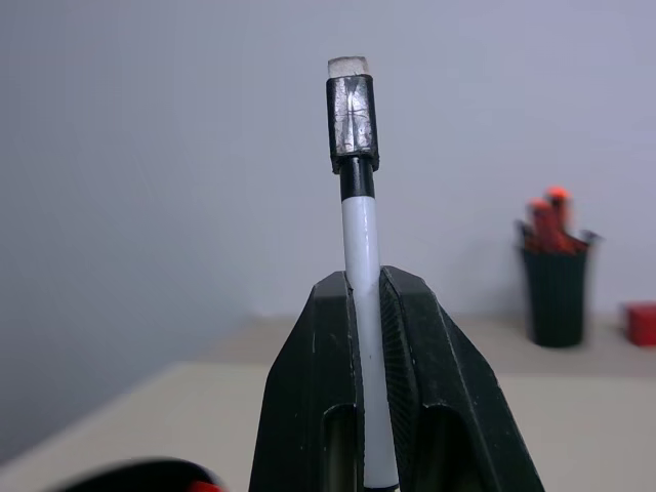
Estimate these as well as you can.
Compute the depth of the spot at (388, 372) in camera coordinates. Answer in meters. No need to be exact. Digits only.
0.08
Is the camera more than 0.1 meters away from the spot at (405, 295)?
No.
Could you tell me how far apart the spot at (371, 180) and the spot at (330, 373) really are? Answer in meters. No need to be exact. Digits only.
0.06
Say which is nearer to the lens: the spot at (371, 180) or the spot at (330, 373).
spot at (330, 373)
